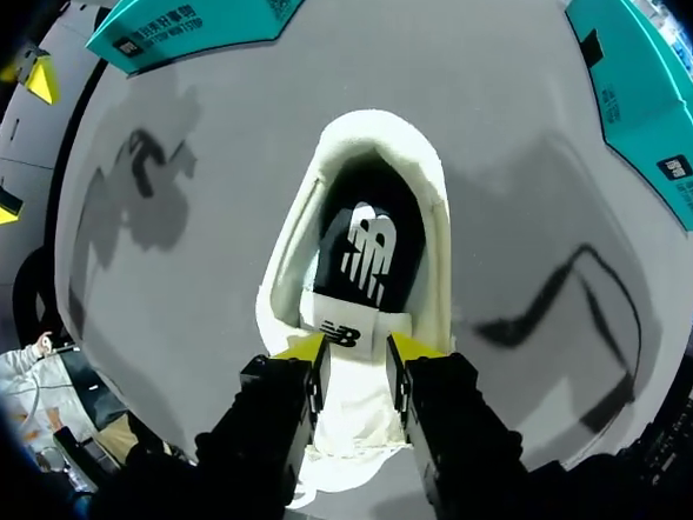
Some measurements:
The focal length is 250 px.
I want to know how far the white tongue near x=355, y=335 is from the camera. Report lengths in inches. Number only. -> 4.9
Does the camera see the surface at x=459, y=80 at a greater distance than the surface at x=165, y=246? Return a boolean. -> False
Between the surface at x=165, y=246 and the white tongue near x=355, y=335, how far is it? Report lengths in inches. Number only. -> 9.2
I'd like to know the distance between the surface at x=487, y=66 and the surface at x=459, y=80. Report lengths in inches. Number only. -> 1.8
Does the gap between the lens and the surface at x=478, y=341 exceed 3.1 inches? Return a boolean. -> True
